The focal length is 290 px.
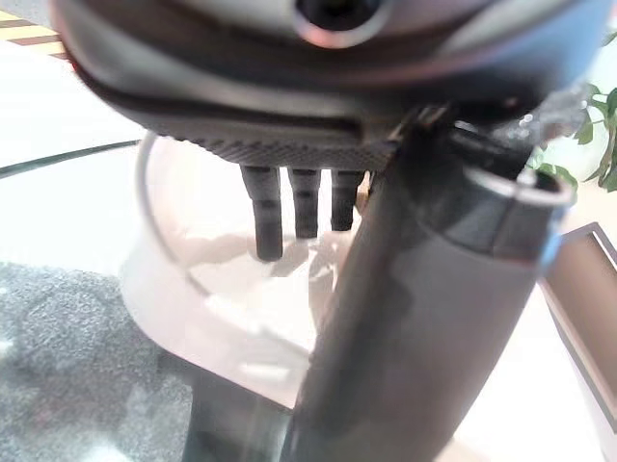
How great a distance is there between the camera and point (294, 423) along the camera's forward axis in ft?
0.327

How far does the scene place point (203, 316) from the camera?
0.139 m

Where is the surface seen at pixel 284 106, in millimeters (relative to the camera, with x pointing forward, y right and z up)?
(55, -7, 26)

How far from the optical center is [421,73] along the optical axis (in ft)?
0.154

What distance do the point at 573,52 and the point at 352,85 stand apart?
34mm

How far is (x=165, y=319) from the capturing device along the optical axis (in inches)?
5.40

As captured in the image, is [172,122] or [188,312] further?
[188,312]

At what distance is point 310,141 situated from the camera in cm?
6.5

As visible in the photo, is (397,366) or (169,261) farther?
(169,261)

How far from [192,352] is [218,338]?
0.012 metres

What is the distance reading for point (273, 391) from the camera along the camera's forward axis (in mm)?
130

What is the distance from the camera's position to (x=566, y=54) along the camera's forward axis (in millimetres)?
45

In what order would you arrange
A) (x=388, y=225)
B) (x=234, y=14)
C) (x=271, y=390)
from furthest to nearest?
1. (x=271, y=390)
2. (x=388, y=225)
3. (x=234, y=14)

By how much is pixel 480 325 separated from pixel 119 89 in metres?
0.082

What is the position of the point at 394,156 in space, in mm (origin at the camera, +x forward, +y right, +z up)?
(66, 17, 20)

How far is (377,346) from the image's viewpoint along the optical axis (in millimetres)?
72

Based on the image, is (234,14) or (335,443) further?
(335,443)

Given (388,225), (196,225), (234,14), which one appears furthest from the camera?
(196,225)

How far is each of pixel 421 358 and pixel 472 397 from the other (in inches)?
0.73

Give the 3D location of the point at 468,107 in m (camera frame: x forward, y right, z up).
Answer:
(0.053, 0.026, 0.025)

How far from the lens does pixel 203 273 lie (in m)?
0.160

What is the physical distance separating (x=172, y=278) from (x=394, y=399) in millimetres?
122

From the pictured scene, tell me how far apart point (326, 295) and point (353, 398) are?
8.4 cm
